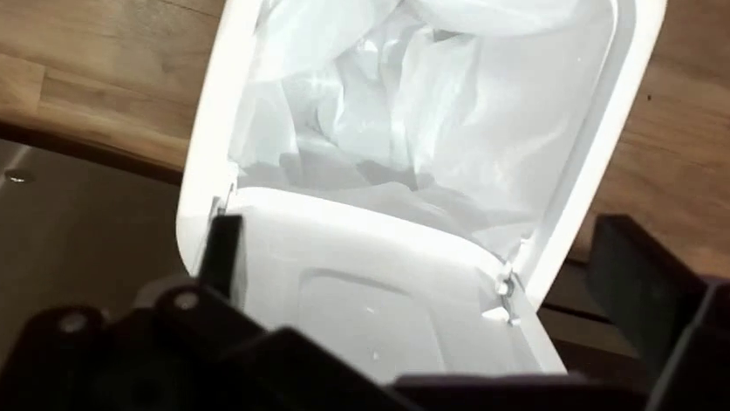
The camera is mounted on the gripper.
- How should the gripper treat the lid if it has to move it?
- Swing it gently about its hinges so they aren't strained.
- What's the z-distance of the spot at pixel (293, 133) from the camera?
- Looks like 28.1 inches.
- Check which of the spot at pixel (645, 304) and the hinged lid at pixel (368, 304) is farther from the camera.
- The hinged lid at pixel (368, 304) is more distant.
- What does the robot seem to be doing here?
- It seems to be working over an open, lined bin, perhaps to drop something in or to close it.
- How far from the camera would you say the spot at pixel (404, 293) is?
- Around 20.4 inches.
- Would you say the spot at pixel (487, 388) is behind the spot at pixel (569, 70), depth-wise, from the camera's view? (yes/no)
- no
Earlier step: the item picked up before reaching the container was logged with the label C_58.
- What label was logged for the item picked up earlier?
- The item was logged with the label C_58.
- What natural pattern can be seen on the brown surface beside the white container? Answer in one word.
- Woodgrain
